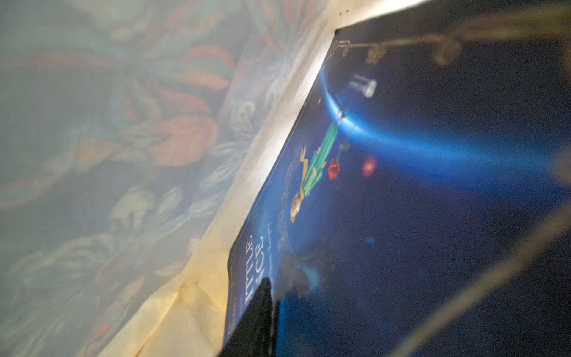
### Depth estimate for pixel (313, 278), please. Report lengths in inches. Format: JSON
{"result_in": 3.7}

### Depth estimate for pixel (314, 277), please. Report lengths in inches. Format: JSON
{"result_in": 3.7}

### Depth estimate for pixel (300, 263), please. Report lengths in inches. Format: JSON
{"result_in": 4.2}

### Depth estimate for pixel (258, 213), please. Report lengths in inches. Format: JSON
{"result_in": 6.8}

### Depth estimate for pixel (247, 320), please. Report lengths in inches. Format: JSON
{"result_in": 2.8}

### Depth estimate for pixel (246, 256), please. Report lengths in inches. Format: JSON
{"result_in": 6.5}

